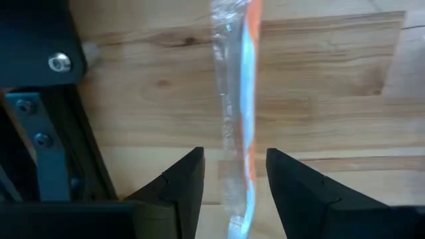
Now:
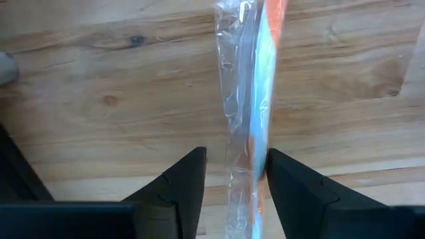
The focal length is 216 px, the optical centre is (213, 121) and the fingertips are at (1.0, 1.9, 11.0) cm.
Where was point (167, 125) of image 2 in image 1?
[204, 105]
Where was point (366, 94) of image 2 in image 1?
[356, 92]
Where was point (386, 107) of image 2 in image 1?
[371, 103]
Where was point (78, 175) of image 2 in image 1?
[128, 143]
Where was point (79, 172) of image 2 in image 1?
[130, 141]
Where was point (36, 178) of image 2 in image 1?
[95, 144]
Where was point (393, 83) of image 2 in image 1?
[376, 85]
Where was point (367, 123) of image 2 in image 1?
[357, 116]
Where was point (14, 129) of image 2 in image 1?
[89, 101]
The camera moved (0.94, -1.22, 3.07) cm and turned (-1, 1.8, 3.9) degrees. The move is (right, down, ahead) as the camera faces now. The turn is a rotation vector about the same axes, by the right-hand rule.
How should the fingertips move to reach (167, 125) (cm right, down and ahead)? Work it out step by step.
In image 1: (204, 105)
Lens distortion: small
With the camera's turn undone = (204, 105) rotated by (1, -1.8, -3.9) degrees = (196, 102)
Disparity in x = 196 − 167 = 29 px
Pixels from centre = 196 − 213 = -17 px
Depth = (focal length × move right − pixels from centre × move ahead) ÷ disparity = (216 × 0.94 − (-17) × 3.07) ÷ 29 = (203.04 − (-52.19)) ÷ 29 = 255.23 ÷ 29 = 8.8 cm
Right of the camera = (x − centre x) × depth ÷ focal length = (167 − 213) × 8.8 ÷ 216 = -1.9 cm
Down from the camera = (y − centre y) × depth ÷ focal length = (125 − 121) × 8.8 ÷ 216 = 0.2 cm
Offset = (right, down, depth) − fingertips = (-1.9, 0.2, 8.8) − (1.0, 1.9, 11.0) = (-2.9, -1.7, -2.2) cm
Between the fingers? no
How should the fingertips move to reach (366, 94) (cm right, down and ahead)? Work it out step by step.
In image 1: (356, 92)
Lens distortion: small
With the camera's turn undone = (356, 92) rotated by (1, -1.8, -3.9) degrees = (344, 79)
Disparity in x = 344 − 366 = -22 px
Pixels from centre = 344 − 213 = 131 px
Depth = (focal length × move right − pixels from centre × move ahead) ÷ disparity = (216 × 0.94 − 131 × 3.07) ÷ (-22) = (203.04 − 402.17) ÷ (-22) = -199.13 ÷ (-22) = 9.1 cm
Right of the camera = (x − centre x) × depth ÷ focal length = (366 − 213) × 9.1 ÷ 216 = 6.4 cm
Down from the camera = (y − centre y) × depth ÷ focal length = (94 − 121) × 9.1 ÷ 216 = -1.1 cm
Offset = (right, down, depth) − fingertips = (6.4, -1.1, 9.1) − (1.0, 1.9, 11.0) = (5.4, -3.0, -1.9) cm
Between the fingers? no
